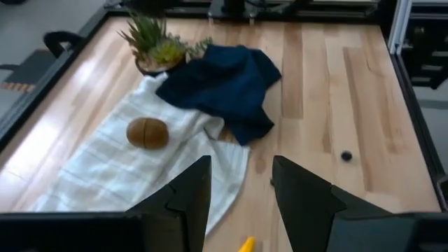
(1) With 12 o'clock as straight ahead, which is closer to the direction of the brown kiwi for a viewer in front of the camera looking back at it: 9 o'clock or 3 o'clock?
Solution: 3 o'clock
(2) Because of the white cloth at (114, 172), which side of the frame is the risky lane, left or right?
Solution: left
